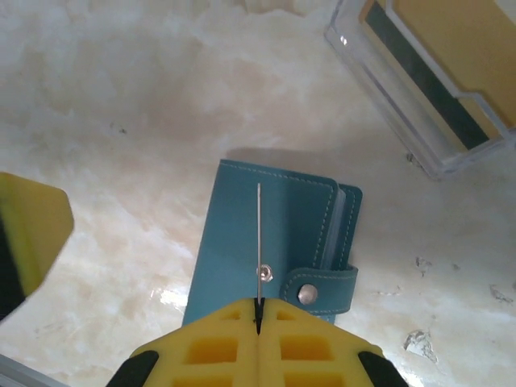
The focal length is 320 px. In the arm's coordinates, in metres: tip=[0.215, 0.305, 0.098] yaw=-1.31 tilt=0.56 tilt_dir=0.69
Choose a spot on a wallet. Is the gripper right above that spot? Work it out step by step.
Wallet: pixel (309, 211)
Going straight down, the gripper lands at: (286, 283)
Offset right in the picture ≈ 0.009 m
Offset up in the picture ≈ 0.032 m
Picture right, in the arm's axes = (cos(yaw), sin(yaw)) = (cos(-1.31), sin(-1.31)) = (0.258, -0.966)
Picture up, in the arm's axes = (-sin(yaw), cos(yaw)) = (0.966, 0.258)
Move = offset right · picture right + offset up · picture up = 0.009 · (0.258, -0.966) + 0.032 · (0.966, 0.258) = (0.033, 0.000) m
Target = tip + move = (0.215, 0.305) + (0.033, 0.000) = (0.248, 0.305) m
Length of the move = √(0.033² + 0.000²) = 0.033 m
Lined up (within 0.02 m)? 0.033 ≥ 0.02, so no
